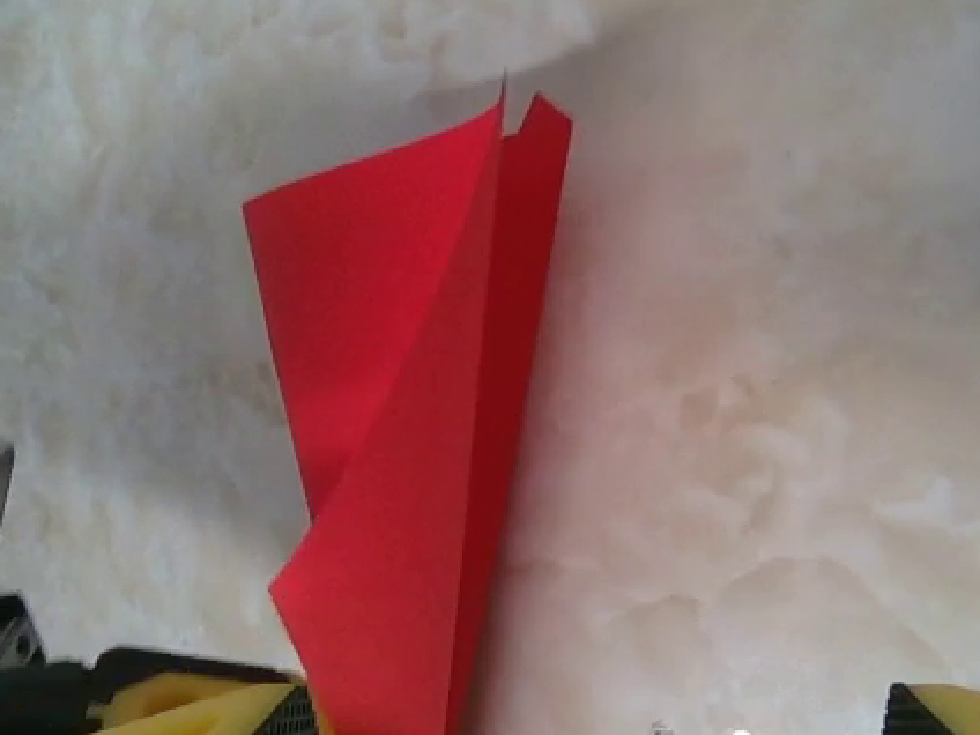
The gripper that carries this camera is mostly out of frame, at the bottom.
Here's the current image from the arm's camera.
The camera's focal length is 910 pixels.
1. How far left or right should I steer the arm to line up with the paper near column 424, row 470?
A) left 3.4 cm B) right 3.4 cm
A) left 3.4 cm
2. Along the gripper's axis, how far is the paper near column 424, row 470 ahead of the jaws?
A) 8.3 cm B) 4.9 cm
A) 8.3 cm
